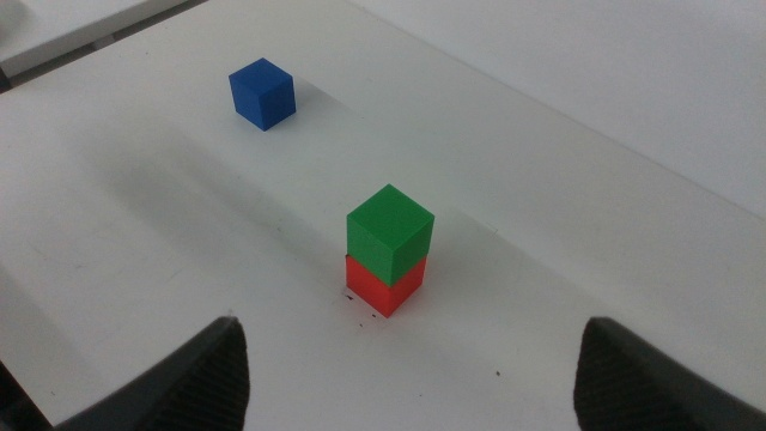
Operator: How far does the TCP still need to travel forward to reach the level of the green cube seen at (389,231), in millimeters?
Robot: 279mm
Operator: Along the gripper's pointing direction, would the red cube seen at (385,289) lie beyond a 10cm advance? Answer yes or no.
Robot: Yes
